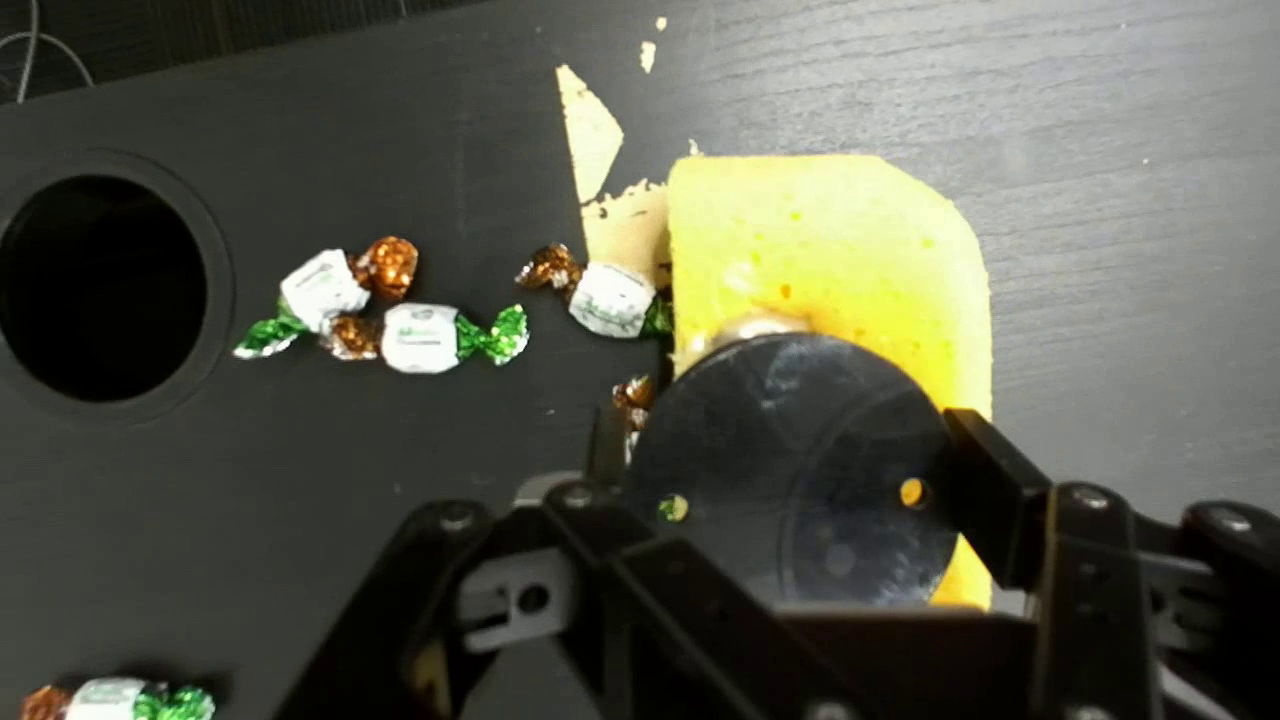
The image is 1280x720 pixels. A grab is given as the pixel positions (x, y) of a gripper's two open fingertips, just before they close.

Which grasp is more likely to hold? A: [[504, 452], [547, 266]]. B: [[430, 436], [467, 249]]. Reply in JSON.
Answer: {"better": "B", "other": "slips"}

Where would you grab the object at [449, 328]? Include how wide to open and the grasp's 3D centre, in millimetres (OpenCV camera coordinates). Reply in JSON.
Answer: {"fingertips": [[455, 271], [458, 405]], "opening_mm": 41, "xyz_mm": [-58, -7, 226]}

